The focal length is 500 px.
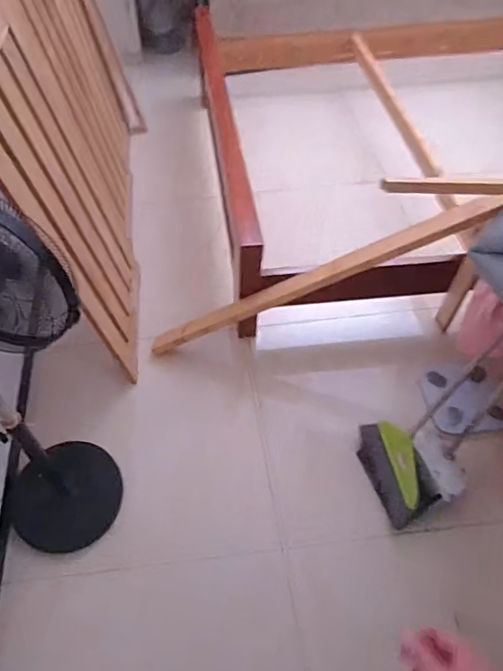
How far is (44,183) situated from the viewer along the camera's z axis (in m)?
1.195

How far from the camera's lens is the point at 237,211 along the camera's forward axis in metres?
1.510

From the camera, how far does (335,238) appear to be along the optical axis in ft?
8.354

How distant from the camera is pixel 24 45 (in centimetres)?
120.4

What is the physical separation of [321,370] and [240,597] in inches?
29.24

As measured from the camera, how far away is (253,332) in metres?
1.727

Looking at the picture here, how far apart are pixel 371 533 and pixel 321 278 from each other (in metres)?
0.736

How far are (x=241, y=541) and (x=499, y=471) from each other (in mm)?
798

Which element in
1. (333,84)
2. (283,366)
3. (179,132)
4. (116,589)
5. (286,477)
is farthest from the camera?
(333,84)

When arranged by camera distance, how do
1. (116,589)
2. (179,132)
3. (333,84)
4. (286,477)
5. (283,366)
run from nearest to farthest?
(116,589) → (286,477) → (283,366) → (179,132) → (333,84)

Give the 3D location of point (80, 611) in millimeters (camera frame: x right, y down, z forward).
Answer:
(-445, 714, 1247)

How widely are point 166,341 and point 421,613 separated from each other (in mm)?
1057

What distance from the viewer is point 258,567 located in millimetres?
1377

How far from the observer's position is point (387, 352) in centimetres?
167.3

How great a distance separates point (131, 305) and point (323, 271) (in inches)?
25.22

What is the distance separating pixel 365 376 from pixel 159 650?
3.328 ft

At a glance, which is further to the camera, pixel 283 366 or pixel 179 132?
pixel 179 132

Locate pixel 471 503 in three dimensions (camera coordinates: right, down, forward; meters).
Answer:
(0.667, 0.514, 1.562)

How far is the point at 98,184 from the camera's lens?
1530 millimetres

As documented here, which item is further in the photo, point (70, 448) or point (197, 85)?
point (197, 85)

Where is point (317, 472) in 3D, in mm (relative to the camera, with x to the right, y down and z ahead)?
(194, 414, 1509)

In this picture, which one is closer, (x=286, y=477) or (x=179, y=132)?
(x=286, y=477)

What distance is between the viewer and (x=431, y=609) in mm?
1282
